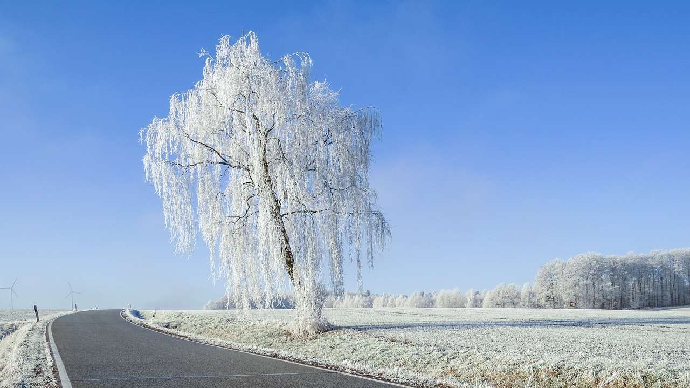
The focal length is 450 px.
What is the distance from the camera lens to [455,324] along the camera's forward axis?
22.0 meters

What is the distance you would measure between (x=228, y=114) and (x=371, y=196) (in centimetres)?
618

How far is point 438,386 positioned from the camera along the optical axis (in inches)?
370

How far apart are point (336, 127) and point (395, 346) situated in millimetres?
8298

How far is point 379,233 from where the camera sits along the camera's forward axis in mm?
17688

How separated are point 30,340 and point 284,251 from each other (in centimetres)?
1064

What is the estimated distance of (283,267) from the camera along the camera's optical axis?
1639cm

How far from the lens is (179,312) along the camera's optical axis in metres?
34.3

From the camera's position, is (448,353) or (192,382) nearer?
(192,382)

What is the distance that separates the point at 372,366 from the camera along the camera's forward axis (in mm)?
11523

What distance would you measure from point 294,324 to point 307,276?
6.88 feet

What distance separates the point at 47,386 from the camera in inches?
349

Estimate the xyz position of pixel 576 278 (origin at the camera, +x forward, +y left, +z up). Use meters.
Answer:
(75.69, -38.58, -14.01)

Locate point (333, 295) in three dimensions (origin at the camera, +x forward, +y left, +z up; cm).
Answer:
(1697, 41, -379)

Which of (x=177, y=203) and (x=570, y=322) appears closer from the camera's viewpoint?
(x=177, y=203)

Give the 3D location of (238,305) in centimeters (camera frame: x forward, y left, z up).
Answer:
(1769, 415, -432)

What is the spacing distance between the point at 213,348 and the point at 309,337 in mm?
3276

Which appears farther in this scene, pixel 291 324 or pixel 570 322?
pixel 570 322

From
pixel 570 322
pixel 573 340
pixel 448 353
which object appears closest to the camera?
pixel 448 353

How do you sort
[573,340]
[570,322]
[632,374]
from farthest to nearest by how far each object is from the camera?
1. [570,322]
2. [573,340]
3. [632,374]

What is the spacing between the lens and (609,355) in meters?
11.5

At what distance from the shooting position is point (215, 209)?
57.8 feet

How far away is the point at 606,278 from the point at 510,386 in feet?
260
